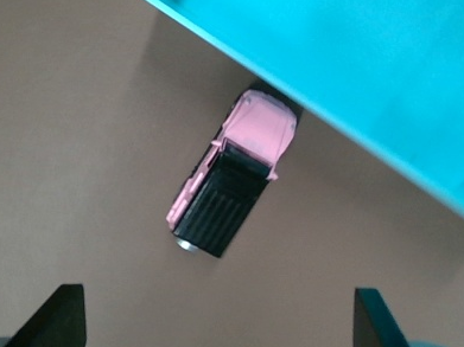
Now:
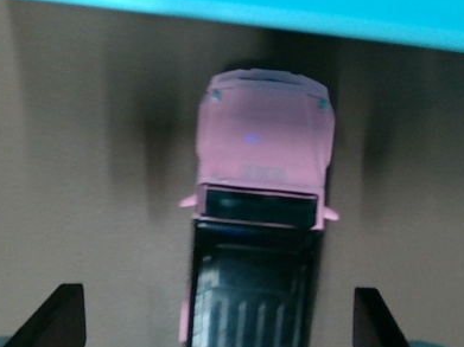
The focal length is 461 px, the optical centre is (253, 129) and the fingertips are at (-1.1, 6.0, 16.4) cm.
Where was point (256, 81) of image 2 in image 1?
[268, 102]
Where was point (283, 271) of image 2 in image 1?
[248, 191]
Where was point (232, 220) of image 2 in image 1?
[233, 160]
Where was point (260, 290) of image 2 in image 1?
[233, 193]
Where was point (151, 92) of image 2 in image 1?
[209, 80]
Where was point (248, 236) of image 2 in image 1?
[239, 168]
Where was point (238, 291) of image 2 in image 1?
[224, 189]
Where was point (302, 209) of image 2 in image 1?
[267, 167]
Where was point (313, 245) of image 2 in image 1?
[266, 185]
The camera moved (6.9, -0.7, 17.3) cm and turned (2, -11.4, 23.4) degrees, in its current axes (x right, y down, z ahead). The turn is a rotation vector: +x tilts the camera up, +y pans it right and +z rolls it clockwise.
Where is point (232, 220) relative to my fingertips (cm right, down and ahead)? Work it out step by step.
Match in image 1: (233, 160)
Lens distortion: small
Without the rotation = (233, 160) rotated by (-2, 11.4, -23.4) degrees = (340, 163)
Parallax in x = 340 - 232 = 108 px
Pixels from centre = 340 - 253 = 87 px
Depth = (focal length * move right - pixels from centre * move ahead) / parallax = (461 * 6.9 - 87 * 17.3) / 108 = (3180.9 - 1505.1) / 108 = 1675.8 / 108 = 15.5 cm
Right of the camera = (x - centre x) * depth / focal length = (232 - 253) * 15.5 / 461 = -0.7 cm
Down from the camera = (y - centre y) * depth / focal length = (220 - 129) * 15.5 / 461 = 3.1 cm
From the fingertips = (right, down, depth) - fingertips = (-0.7, 3.1, 15.5) - (-1.1, 6.0, 16.4) = (0.4, -2.9, -0.9) cm
Between the fingers? no
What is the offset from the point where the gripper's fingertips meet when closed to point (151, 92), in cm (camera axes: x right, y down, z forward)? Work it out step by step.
Match in image 1: (209, 80)
Lens distortion: small
Without the rotation = (209, 80) rotated by (-2, 11.4, -23.4) degrees = (286, 99)
Parallax in x = 286 - 151 = 135 px
Pixels from centre = 286 - 253 = 33 px
Depth = (focal length * move right - pixels from centre * move ahead) / parallax = (461 * 6.9 - 33 * 17.3) / 135 = (3180.9 - 570.9) / 135 = 2610 / 135 = 19.3 cm
Right of the camera = (x - centre x) * depth / focal length = (151 - 253) * 19.3 / 461 = -4.3 cm
Down from the camera = (y - centre y) * depth / focal length = (92 - 129) * 19.3 / 461 = -1.5 cm
From the fingertips = (right, down, depth) - fingertips = (-4.3, -1.5, 19.3) - (-1.1, 6.0, 16.4) = (-3.2, -7.5, 2.9) cm
Between the fingers? no
